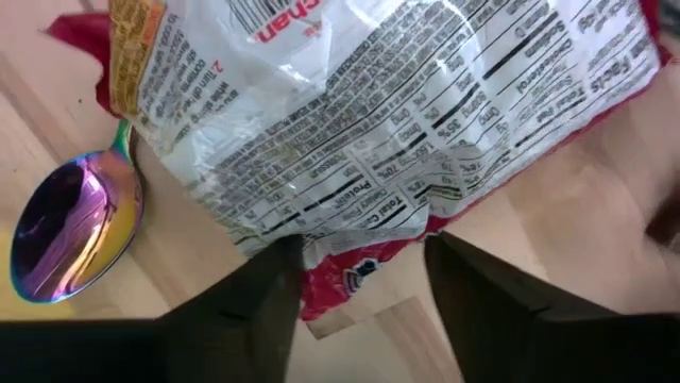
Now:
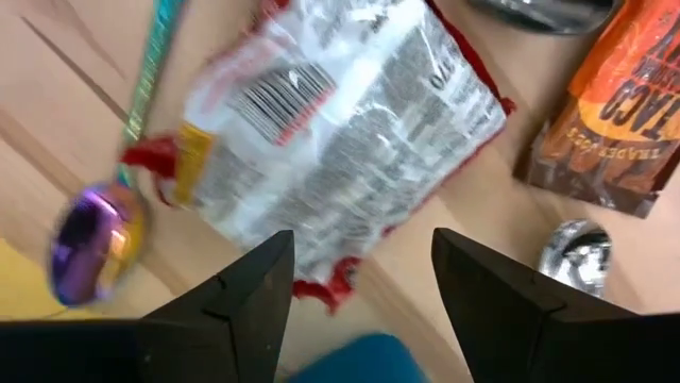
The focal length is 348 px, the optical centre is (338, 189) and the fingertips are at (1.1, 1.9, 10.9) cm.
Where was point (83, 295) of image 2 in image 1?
[51, 289]
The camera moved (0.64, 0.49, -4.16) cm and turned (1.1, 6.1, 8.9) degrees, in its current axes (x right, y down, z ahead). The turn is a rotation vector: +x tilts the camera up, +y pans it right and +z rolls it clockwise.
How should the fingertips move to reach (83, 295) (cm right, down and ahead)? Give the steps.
Match in image 1: (51, 289)
Lens distortion: small
Corrected for the turn = (51, 289) rotated by (-1.1, -6.1, -8.9) degrees = (3, 358)
Disparity in x = 3 - 83 = -80 px
Pixels from centre = 3 - 338 = -335 px
Depth = (focal length × move right - pixels from centre × move ahead) / disparity = (348 × 0.64 - (-335) × (-4.16)) / (-80) = (222.72 - 1393.6) / (-80) = -1170.88 / (-80) = 14.6 cm
Right of the camera ≈ -10.9 cm
Down from the camera ≈ 4.5 cm
Offset = (right, down, depth) - fingertips = (-10.9, 4.5, 14.6) - (1.1, 1.9, 10.9) = (-12.0, 2.6, 3.7) cm
Between the fingers? no
